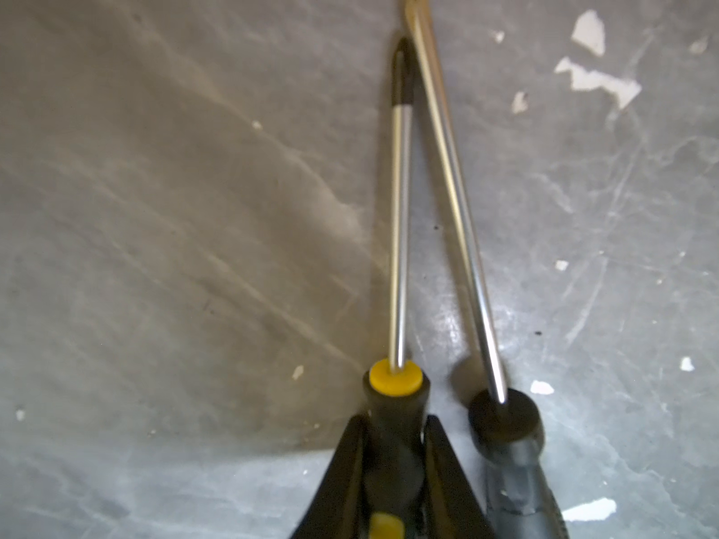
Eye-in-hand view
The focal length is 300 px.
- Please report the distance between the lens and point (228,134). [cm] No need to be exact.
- 7 cm
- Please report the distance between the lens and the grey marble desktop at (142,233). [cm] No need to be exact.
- 8 cm
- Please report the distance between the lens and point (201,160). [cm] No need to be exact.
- 7 cm
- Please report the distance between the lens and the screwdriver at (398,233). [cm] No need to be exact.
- 7 cm
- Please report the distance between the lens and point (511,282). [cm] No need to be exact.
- 8 cm
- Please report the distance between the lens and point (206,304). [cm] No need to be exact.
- 8 cm
